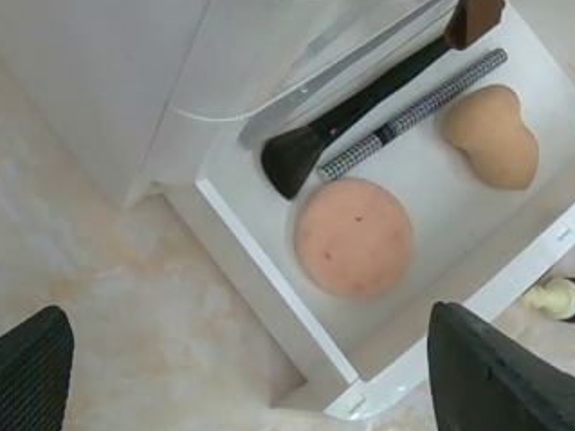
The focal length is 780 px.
The surface at (251,150) lies at roughly 0.382 metres from the camera.
The range from the camera to the surface at (467,137) is 0.393 metres.
The surface at (554,11) and the surface at (139,327) differ in depth, and the closer of them is the surface at (139,327).
From where the picture was taken, the surface at (361,208) is about 0.378 metres away.
The surface at (554,11) and the surface at (467,137) are 0.098 metres apart.
The depth of the surface at (80,128) is 0.326 metres.
From the look of it, the surface at (375,121) is 0.407 metres from the camera.
